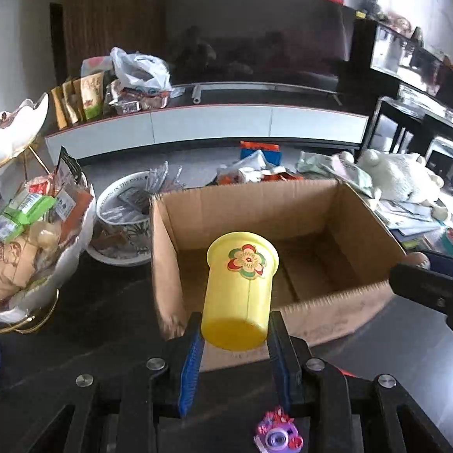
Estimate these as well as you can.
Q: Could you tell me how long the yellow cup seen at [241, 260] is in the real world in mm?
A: 63 mm
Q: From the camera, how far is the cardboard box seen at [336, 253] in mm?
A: 305 mm
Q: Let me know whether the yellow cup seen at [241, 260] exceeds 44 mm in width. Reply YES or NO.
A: NO
